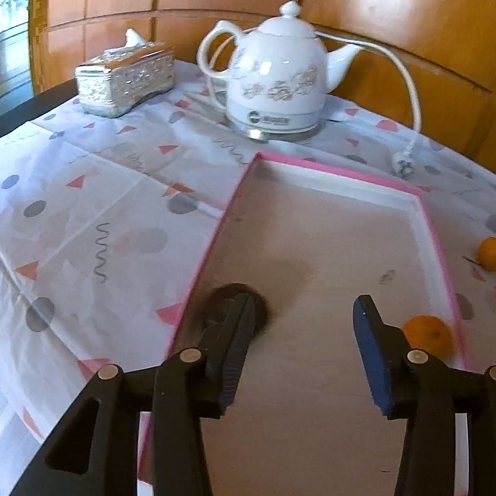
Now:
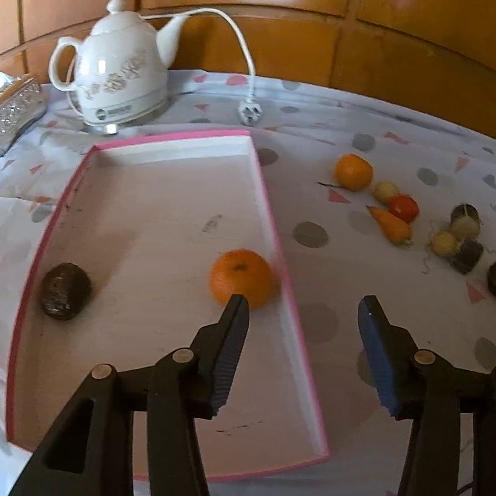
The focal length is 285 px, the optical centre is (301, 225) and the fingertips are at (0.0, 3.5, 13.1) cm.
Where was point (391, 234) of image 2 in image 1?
out of view
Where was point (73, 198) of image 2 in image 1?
[236, 205]
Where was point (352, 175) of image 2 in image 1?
[493, 258]
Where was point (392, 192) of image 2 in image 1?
out of view
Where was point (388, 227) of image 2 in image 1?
out of view
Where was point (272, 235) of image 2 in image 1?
[452, 306]
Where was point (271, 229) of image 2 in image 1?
[450, 301]
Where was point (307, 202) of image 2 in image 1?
[457, 274]
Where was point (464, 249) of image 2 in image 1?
out of view
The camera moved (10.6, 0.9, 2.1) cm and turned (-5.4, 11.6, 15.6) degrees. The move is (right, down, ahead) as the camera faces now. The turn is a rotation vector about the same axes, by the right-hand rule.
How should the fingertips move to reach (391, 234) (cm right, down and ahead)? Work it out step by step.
Match in image 1: out of view, so can't triangulate
Estimated depth ~ 25.0 cm
Right of the camera ~ 8.2 cm
Down from the camera ~ 0.8 cm
Offset = (right, down, depth) - fingertips = (8.2, 0.8, 25.0) - (0.0, 3.5, 13.1) = (8.2, -2.7, 11.9) cm
Would the fingertips close on that exact spot? no
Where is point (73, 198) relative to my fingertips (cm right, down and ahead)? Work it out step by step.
Match in image 1: (236, 205)
Lens distortion: too large to triangulate
Estimated depth ~ 20.4 cm
Right of the camera ~ -21.6 cm
Down from the camera ~ -2.6 cm
Offset = (right, down, depth) - fingertips = (-21.6, -2.6, 20.4) - (0.0, 3.5, 13.1) = (-21.6, -6.1, 7.3) cm
Would the fingertips close on that exact spot? no
